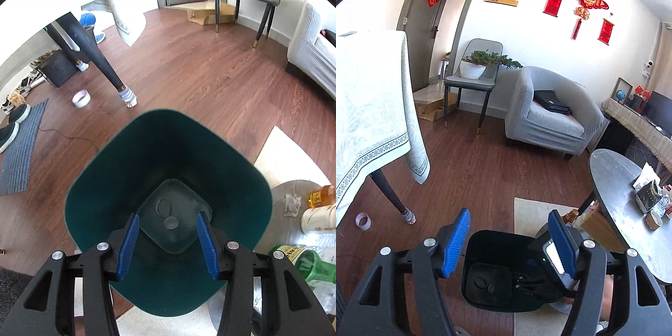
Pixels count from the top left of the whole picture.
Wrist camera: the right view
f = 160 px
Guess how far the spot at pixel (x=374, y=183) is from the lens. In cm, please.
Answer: Roughly 69.4 cm from the viewpoint.
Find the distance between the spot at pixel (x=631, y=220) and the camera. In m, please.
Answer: I'd say 0.226 m.
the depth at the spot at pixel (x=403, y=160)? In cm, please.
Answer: The camera is 89.1 cm from the spot at pixel (x=403, y=160).
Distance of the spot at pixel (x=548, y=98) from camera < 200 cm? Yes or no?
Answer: Yes
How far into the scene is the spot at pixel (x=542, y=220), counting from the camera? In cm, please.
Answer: Roughly 82.1 cm.
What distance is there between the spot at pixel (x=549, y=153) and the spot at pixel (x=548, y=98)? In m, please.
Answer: Around 0.503 m.
